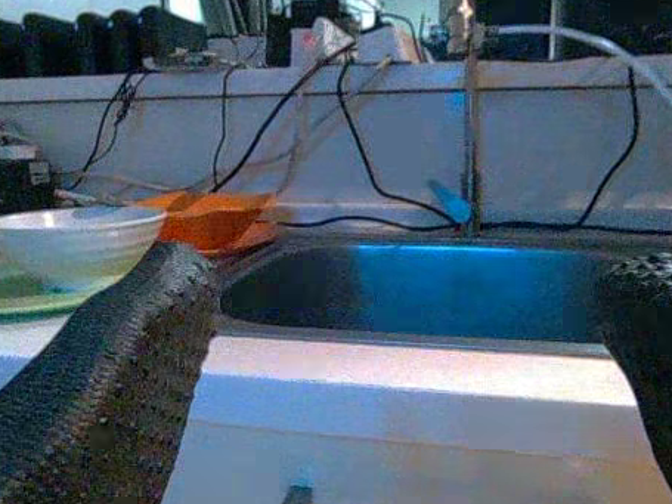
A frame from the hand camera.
Estimate depth: the spot at 250,237.
Approximately 30.7in
quick check: the spot at 365,185 or the spot at 465,31 closer to cam?
The spot at 465,31
distance camera the spot at 40,296
Approximately 20.8in
How far off is the spot at 650,281 from the spot at 40,296?
Approximately 21.0in
At what distance from the camera does the spot at 380,49 appear?
Approximately 31.3in
1in: is the spot at 650,281 farther than that from the camera? True or false?
True
Please estimate how far the spot at 465,31 lies from the spot at 365,185.
Approximately 13.3in
